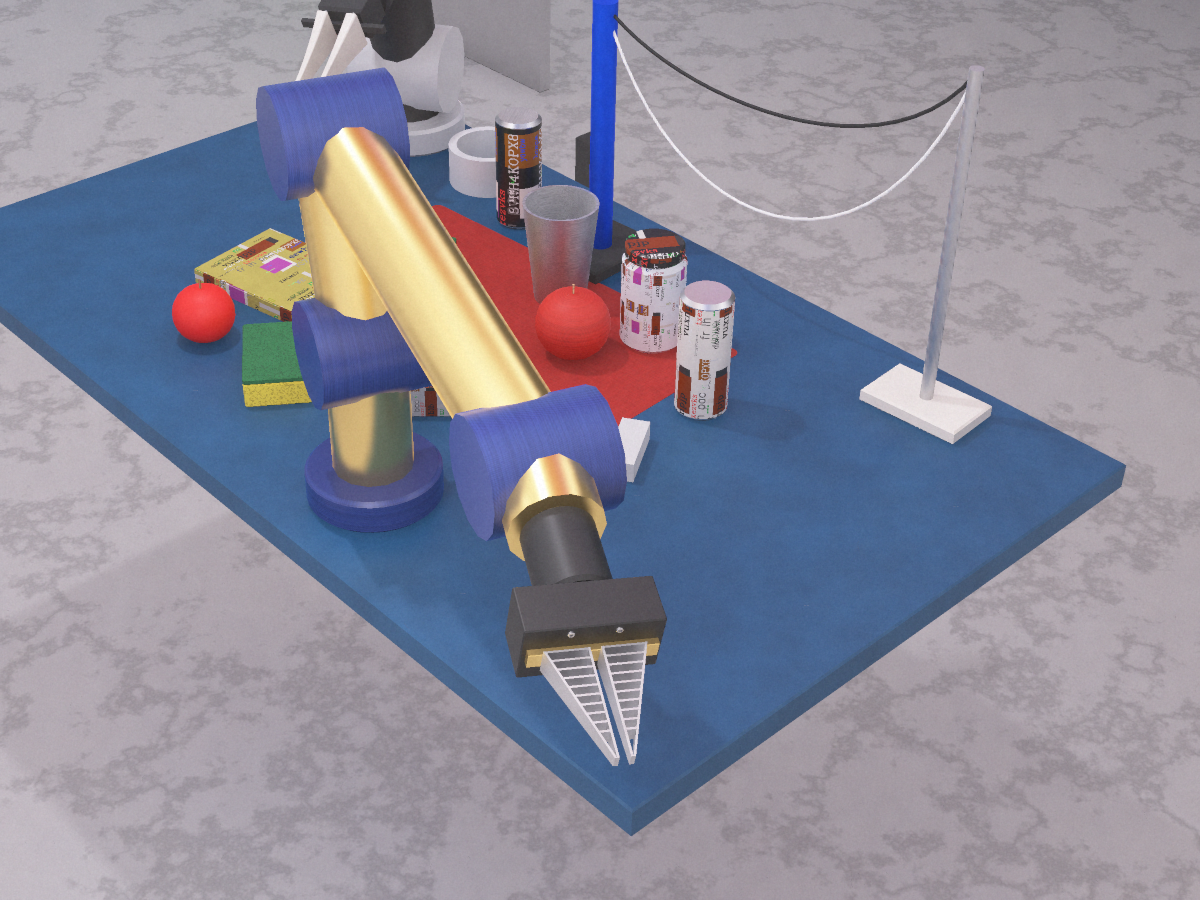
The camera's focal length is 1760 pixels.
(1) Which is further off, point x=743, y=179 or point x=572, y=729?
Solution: Point x=743, y=179 is more distant.
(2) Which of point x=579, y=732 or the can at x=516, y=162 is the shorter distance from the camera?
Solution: Pretty sure it's point x=579, y=732.
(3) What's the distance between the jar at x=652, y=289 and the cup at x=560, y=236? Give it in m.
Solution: It's about 0.13 meters.
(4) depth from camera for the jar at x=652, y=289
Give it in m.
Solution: The depth is 1.79 meters.
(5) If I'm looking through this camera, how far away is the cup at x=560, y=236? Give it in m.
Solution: Looks like 1.84 meters.
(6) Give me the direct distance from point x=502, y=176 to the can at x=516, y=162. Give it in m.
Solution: approx 0.03 meters
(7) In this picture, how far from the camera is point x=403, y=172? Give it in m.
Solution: Around 1.43 meters.
